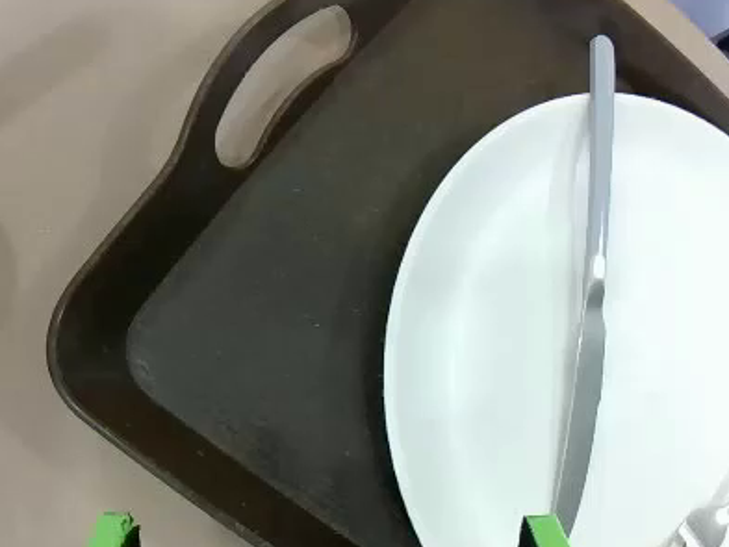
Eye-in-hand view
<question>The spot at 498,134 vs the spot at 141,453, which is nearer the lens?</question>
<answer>Should be the spot at 141,453.</answer>
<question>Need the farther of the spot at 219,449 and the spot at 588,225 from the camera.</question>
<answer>My answer is the spot at 588,225.</answer>
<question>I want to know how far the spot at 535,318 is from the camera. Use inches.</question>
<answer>I'd estimate 10.1 inches.</answer>
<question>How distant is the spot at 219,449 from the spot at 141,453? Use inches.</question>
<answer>I'd say 1.4 inches.</answer>
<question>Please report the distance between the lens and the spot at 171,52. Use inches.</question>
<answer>Looks like 10.4 inches.</answer>
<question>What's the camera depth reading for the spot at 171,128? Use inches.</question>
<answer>It's about 10.1 inches away.</answer>
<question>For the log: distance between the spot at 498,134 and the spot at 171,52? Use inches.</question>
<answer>5.4 inches</answer>
